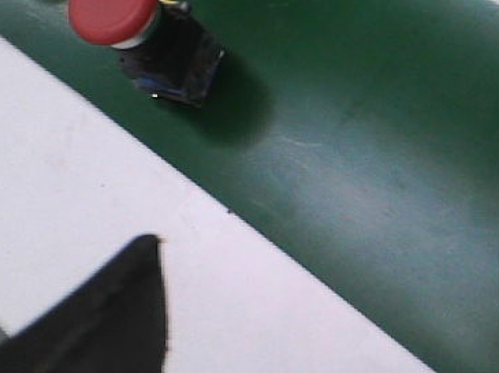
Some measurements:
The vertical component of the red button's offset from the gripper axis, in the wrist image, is 0.5 inches up.
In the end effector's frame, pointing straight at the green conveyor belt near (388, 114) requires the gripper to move down.
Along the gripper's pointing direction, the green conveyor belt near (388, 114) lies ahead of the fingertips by 7.2 inches.
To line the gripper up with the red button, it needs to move 3.4 inches to the left.
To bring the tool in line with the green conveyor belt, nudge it right.
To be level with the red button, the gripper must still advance 6.2 inches.
